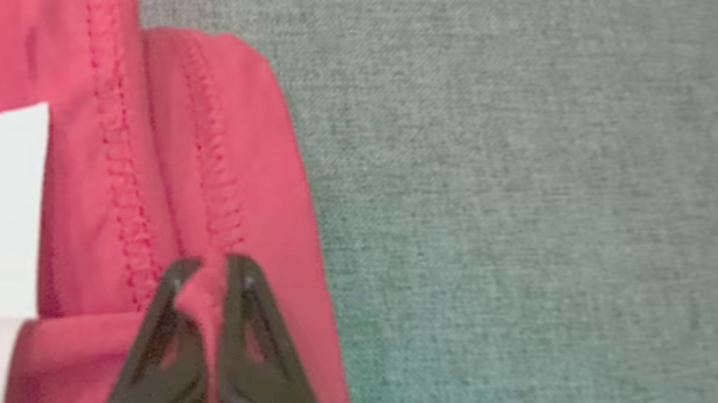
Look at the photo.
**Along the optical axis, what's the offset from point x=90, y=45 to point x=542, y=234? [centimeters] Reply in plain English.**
Point x=542, y=234 is 4.2 centimetres farther back.

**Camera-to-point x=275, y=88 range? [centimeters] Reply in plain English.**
12.4 centimetres.

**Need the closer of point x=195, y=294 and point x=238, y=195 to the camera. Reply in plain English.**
Closer: point x=195, y=294

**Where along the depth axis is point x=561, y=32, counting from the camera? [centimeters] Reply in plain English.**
17.0 centimetres from the camera.

